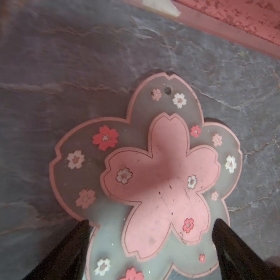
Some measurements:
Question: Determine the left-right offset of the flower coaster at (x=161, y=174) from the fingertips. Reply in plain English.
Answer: Roughly 0.8 centimetres to the right.

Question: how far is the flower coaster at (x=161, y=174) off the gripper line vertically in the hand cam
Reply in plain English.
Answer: Offset is 1.1 centimetres up.

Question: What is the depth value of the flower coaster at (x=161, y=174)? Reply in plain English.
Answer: It's about 11.9 centimetres away.

